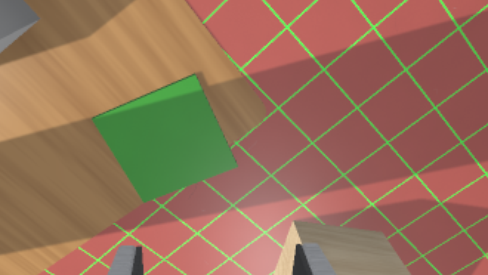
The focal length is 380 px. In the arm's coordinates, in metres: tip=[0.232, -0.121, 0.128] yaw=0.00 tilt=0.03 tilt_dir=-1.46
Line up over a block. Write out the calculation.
Block: at (357, 271)
Where the gripper would land: (207, 149)
Gap right in the image ≈ 0.074 m
Gap up in the image ≈ -0.053 m
Image right, in the arm's axes = (cos(yaw), sin(yaw)) = (cos(0.00), sin(0.00)) = (1.000, 0.000)
Image up, in the arm's axes = (-sin(yaw), cos(yaw)) = (0.000, 1.000)
Move = gap right × image right + gap up × image up = 0.074 × (1.000, 0.000) + (-0.053) × (0.000, 1.000) = (0.074, -0.053) m
New position = tip + move = (0.232, -0.121) + (0.074, -0.053) = (0.306, -0.174) m
Distance to move = √(0.074² + (-0.053)²) = 0.091 m
Lined up before the move (within 0.02 m)? 0.091 ≥ 0.02, so no
